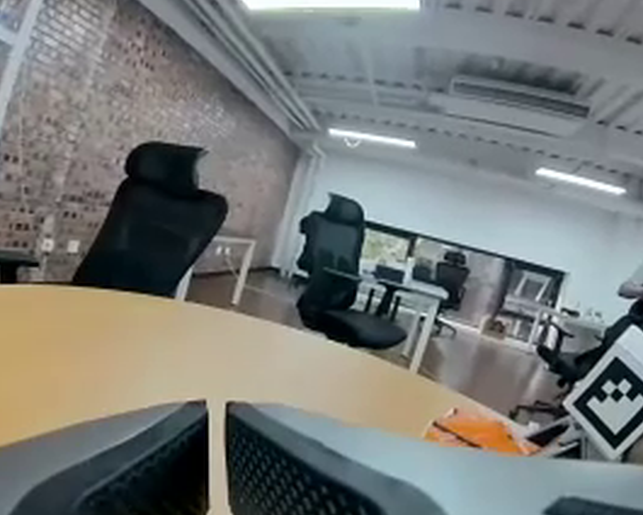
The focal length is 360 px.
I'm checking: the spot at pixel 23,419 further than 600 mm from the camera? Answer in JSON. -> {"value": false}
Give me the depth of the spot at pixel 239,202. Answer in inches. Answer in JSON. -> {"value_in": 184.0}
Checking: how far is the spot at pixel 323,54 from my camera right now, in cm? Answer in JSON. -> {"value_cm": 383.4}
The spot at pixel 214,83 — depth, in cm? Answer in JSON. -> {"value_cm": 340.0}
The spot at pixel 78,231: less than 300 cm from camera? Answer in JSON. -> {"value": true}
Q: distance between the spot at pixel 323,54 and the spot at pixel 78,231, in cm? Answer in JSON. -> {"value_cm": 321.8}
